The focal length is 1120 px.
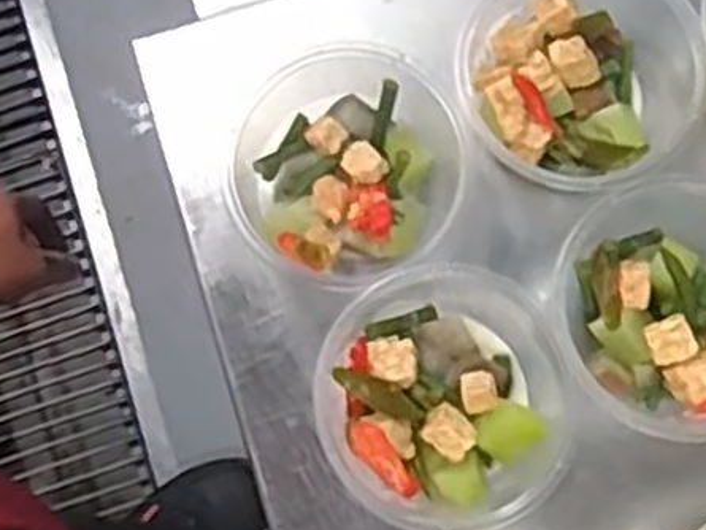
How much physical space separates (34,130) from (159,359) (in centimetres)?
35.1

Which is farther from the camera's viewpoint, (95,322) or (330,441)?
(95,322)

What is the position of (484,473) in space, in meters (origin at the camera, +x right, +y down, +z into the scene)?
(0.055, 0.087, 0.479)

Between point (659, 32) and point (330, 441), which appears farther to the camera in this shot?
point (659, 32)

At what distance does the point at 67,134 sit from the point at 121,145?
7.8cm

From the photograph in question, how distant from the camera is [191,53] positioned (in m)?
0.525

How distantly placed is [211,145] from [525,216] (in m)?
0.151

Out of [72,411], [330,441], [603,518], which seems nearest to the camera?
[330,441]

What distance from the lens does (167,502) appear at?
130.7cm

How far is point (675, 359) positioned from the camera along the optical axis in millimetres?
465

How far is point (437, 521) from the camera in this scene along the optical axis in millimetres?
445

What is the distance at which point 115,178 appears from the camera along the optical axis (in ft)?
4.659

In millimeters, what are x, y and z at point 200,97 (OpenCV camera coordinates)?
(-72, -79, 523)

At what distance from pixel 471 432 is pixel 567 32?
7.01 inches

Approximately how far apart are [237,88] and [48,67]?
40.14 inches

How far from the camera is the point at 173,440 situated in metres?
1.367

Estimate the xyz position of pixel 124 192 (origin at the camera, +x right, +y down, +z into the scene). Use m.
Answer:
(-0.291, -0.092, 1.412)

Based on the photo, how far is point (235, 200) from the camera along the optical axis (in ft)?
1.685

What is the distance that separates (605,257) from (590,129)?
0.189 ft

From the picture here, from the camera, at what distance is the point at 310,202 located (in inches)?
19.17

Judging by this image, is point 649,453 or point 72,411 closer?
point 649,453

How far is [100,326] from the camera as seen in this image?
1.408 m

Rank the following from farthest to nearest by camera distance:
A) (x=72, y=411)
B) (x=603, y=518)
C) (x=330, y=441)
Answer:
(x=72, y=411), (x=603, y=518), (x=330, y=441)
